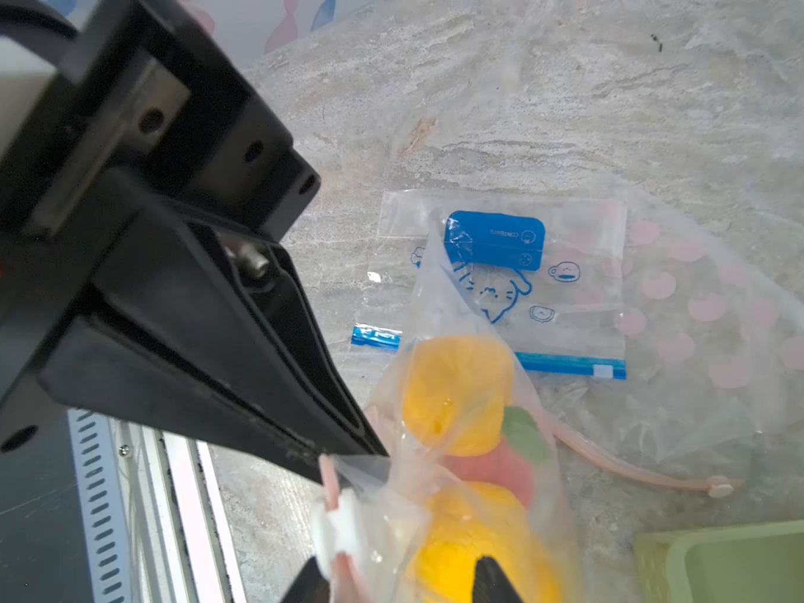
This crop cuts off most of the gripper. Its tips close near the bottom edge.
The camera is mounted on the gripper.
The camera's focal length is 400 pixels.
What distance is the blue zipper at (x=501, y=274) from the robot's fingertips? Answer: About 31.7 cm.
